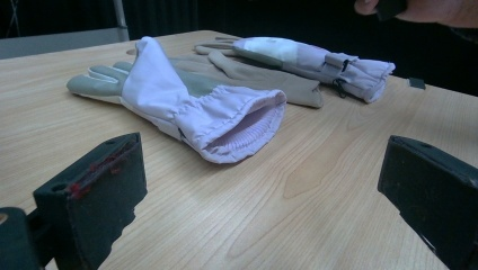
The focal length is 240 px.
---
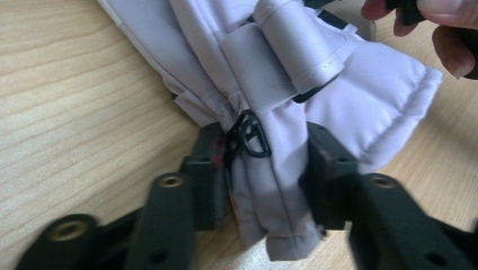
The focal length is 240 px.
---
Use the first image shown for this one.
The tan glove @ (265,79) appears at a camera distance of thirty-four centimetres.
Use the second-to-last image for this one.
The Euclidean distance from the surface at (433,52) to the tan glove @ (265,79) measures thirty centimetres.
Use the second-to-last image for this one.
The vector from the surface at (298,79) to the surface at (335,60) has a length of five centimetres.
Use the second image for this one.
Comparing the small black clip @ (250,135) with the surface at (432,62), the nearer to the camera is the small black clip @ (250,135).
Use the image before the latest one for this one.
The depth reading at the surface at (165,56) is twenty-six centimetres.
